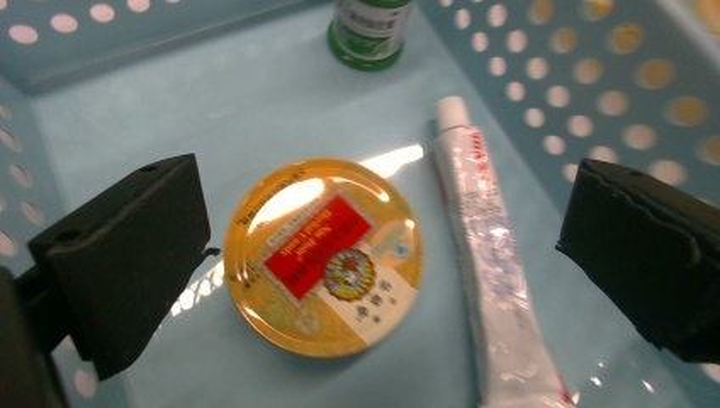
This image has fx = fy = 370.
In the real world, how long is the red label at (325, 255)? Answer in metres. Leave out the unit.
0.035
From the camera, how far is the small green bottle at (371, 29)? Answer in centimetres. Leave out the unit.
16.1
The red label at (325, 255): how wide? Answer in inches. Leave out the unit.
0.6
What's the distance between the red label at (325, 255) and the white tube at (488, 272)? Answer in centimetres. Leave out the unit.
6.3
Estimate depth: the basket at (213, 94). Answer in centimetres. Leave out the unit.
17.0
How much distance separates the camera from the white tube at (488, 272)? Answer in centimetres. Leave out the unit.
14.1
